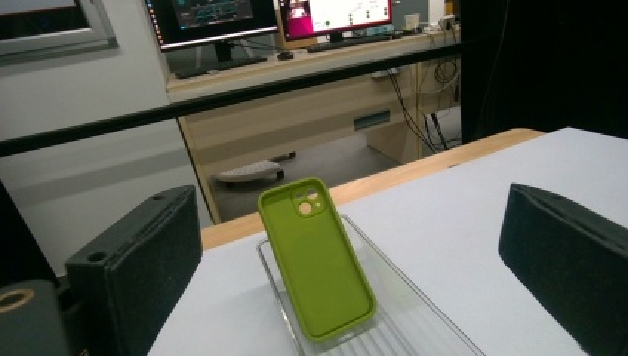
Because of the tray at <409, 330>, which side of the frame is the risky lane, right or left? Answer: right
To move the tray at <409, 330> farther from the frame's centre, would a left or right pan of the camera help? Answer: left
